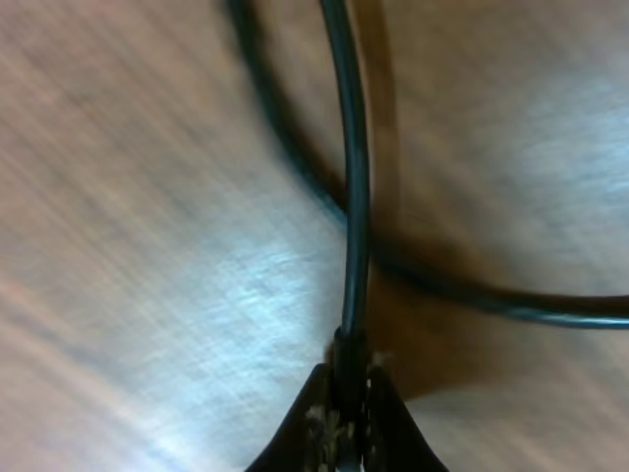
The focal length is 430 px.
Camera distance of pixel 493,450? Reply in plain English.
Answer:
9.2cm.
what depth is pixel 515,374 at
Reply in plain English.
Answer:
8.5cm or so.
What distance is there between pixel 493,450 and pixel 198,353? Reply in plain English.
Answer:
Roughly 7.2cm in a straight line.
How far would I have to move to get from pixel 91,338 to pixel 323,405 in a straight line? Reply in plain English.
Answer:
6.9cm
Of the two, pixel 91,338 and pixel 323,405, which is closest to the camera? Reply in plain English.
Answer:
Pixel 323,405, I think.
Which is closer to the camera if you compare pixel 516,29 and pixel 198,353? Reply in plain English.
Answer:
Should be pixel 516,29.
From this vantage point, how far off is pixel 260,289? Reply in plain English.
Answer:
Roughly 9.4cm from the viewpoint.
